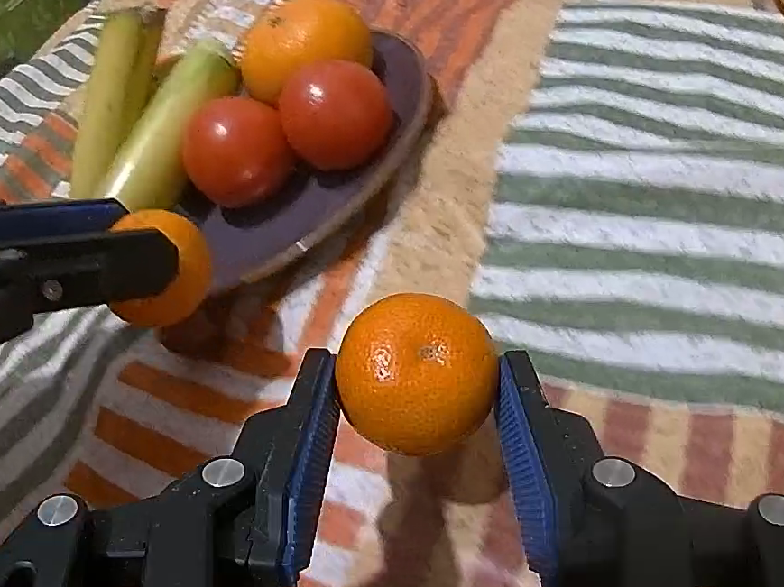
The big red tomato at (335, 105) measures 4.4 centimeters across.
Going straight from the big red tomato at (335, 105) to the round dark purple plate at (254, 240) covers 6.5 centimeters.
